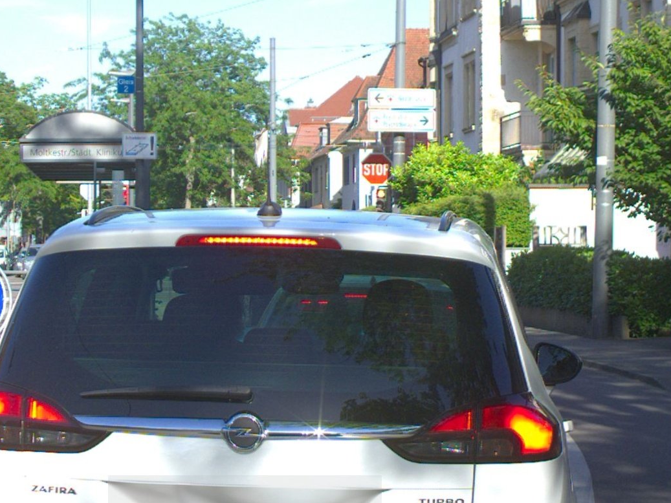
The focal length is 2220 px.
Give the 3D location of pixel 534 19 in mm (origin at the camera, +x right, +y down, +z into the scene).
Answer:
(5804, -6750, 65276)

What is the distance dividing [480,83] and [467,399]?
66085 millimetres

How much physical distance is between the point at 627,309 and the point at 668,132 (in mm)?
3787

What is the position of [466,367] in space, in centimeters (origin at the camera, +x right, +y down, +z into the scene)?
(35, 31, 591)

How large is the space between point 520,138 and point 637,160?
3196 cm

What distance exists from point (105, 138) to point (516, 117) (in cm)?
3700

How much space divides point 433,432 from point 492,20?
6360 centimetres

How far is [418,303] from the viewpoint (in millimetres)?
5885

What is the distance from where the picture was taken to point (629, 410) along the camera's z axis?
21129 mm

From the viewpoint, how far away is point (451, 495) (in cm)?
584

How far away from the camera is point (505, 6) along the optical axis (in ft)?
220

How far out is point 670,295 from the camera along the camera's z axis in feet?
113

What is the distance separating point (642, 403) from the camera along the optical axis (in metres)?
22.1

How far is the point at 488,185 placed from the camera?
5711 centimetres

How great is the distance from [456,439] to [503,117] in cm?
6170

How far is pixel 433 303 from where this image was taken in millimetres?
5925

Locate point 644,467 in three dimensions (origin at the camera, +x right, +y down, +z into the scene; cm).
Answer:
(220, 153, 1590)

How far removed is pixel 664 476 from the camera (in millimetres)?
15410
